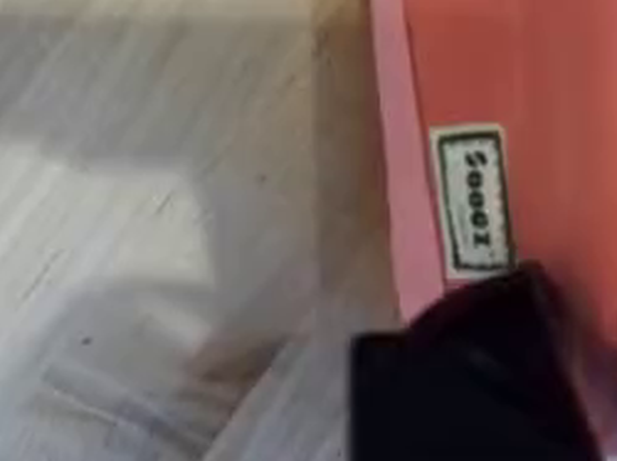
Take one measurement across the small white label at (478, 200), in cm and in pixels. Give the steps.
Real size ≈ 1.5 cm
Endpoints: (440, 204), (507, 198)
Size in the image = √((507 - 440)² + (204 - 198)²) = 67 px
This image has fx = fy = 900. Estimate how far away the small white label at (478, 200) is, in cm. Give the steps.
Distance = focal length · real size / size in the image = 900 · 1.5 / 67 = 20.1 cm
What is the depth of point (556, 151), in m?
0.188
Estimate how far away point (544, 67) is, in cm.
19.1
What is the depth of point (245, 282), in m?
0.238
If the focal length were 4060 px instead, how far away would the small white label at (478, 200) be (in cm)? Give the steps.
Distance = focal length · real size / size in the image = 4060 · 1.5 / 67 = 90.9 cm
